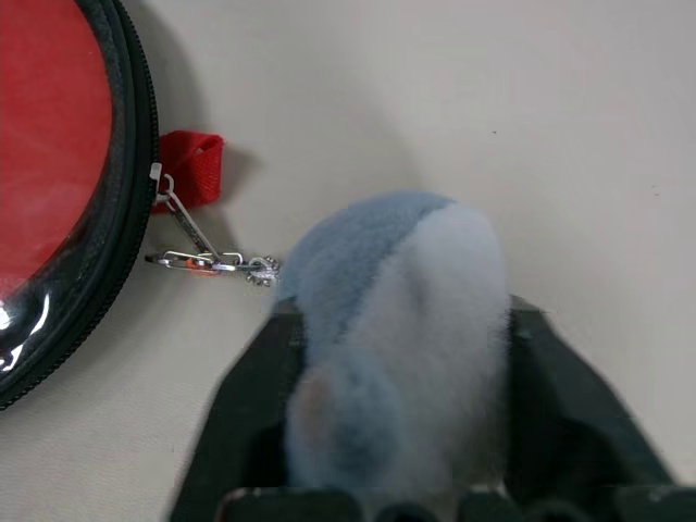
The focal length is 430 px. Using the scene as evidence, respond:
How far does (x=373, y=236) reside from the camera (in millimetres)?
82

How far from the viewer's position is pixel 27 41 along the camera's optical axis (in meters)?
0.121

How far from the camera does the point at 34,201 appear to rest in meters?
0.114

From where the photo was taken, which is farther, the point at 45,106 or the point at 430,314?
the point at 45,106

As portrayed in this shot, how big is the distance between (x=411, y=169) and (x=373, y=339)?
8.8 centimetres

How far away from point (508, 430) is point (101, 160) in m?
0.120

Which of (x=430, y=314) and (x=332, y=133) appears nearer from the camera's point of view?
(x=430, y=314)

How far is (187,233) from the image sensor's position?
0.414ft

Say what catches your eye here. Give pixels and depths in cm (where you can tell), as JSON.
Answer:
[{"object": "small grey-white plush ball", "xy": [392, 327], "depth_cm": 7.0}, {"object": "short chain", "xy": [206, 259]}]

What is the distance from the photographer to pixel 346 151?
14.2 cm

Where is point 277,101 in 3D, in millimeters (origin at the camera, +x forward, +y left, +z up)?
(141, 22, 53)

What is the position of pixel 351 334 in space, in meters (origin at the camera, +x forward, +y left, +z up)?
(0.070, -0.001, -0.012)

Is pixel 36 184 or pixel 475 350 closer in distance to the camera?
pixel 475 350

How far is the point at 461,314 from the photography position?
2.87 inches

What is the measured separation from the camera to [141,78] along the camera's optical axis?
0.123 metres

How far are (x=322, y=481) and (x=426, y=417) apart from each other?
18mm

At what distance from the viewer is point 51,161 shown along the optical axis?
0.382ft

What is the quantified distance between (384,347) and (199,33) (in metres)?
0.127
